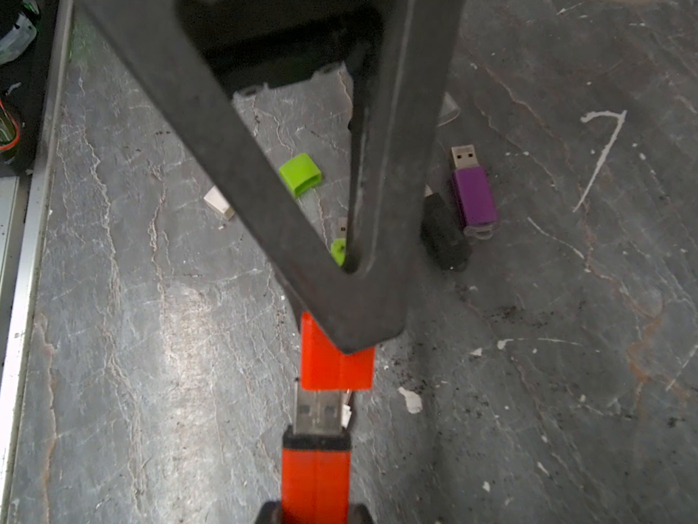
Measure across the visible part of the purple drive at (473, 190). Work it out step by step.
Real size ≈ 5.0 cm
Edges: (463, 145), (484, 238)
Size in pixels = √((484 - 463)² + (238 - 145)²) = 95 px
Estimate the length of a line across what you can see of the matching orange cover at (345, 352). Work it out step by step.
Real size ≈ 1.6 cm
Edges: (301, 351), (375, 353)
Size in pixels = √((375 - 301)² + (353 - 351)²) = 74 px
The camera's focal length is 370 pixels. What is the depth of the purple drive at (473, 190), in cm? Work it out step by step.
Distance from the camera = focal length × real size / size in pixels = 370 × 5.0 / 95 = 19.5 cm
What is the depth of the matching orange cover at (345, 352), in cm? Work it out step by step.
Distance from the camera = focal length × real size / size in pixels = 370 × 1.6 / 74 = 8.0 cm
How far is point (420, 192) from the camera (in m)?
0.068
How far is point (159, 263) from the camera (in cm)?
19.8
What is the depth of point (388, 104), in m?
0.063
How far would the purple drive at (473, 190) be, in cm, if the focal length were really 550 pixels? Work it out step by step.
Distance from the camera = focal length × real size / size in pixels = 550 × 5.0 / 95 = 28.9 cm
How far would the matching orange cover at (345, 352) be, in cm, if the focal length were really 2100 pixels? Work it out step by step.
Distance from the camera = focal length × real size / size in pixels = 2100 × 1.6 / 74 = 45.4 cm
